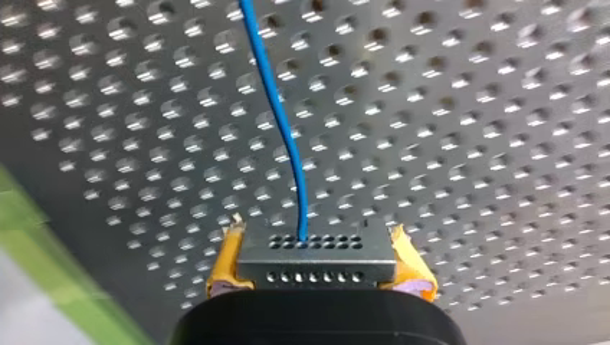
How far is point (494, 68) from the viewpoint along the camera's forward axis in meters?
0.191

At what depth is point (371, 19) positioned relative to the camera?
179 millimetres

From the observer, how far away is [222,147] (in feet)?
0.718

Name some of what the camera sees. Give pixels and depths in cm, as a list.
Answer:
- connector (317,268): 11.2 cm

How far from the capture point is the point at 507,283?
0.273 m

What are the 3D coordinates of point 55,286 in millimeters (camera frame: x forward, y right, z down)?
(289, -167, 68)

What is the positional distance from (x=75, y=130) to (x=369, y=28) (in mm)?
149

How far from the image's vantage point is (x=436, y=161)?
22.3 centimetres

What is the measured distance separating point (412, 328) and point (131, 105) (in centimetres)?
17.6

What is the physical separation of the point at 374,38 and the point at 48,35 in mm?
140

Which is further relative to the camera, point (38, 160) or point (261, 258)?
point (38, 160)

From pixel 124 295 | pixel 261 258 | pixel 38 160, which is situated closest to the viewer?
pixel 261 258

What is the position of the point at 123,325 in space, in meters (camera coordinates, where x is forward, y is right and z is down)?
(0.312, -0.132, 0.101)

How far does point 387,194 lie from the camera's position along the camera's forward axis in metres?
0.235

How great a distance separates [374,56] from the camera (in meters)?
0.189

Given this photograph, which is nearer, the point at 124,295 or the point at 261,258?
the point at 261,258

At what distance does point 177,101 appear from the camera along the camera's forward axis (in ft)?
0.673

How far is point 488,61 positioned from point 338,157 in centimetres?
8.1
